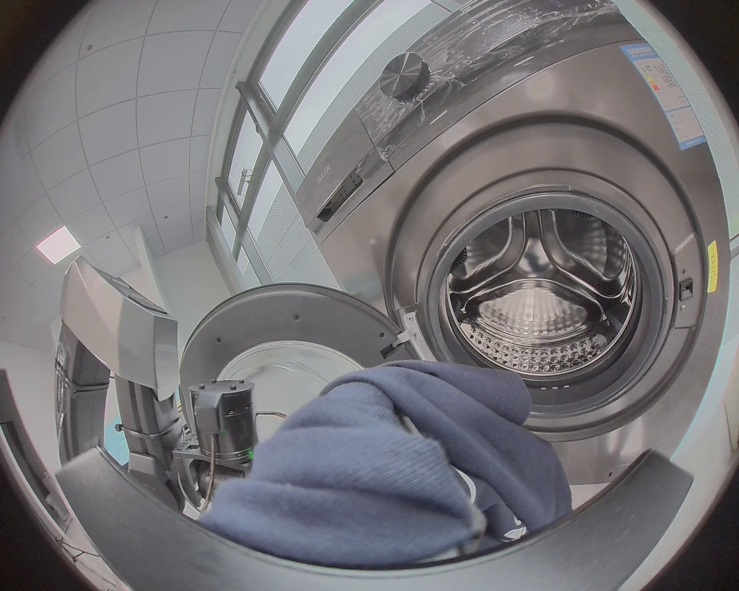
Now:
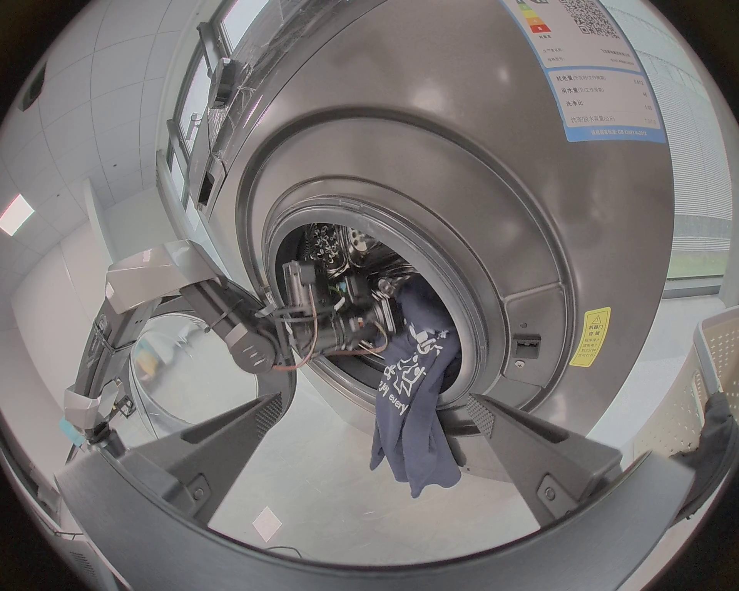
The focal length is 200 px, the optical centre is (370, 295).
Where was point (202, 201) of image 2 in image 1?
[323, 216]
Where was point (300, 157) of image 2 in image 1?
[519, 149]
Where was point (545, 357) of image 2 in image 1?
moved
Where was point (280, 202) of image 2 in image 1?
[478, 196]
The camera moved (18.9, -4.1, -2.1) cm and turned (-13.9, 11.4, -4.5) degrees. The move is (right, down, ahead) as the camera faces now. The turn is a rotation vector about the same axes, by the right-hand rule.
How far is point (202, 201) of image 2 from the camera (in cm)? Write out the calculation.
Match in image 1: (323, 216)
Lens distortion: too large to triangulate
Depth ≈ 28.8 cm
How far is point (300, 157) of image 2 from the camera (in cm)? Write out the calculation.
Match in image 1: (519, 149)
Lens distortion: too large to triangulate
Depth ≈ 14.7 cm
